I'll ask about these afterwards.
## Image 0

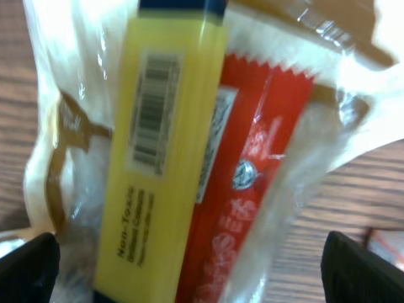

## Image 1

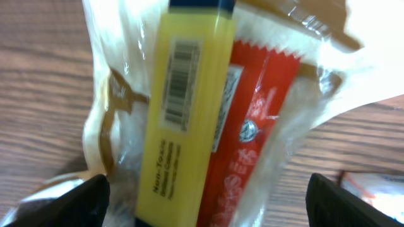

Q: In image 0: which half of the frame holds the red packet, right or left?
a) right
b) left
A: a
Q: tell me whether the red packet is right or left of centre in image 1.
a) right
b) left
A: a
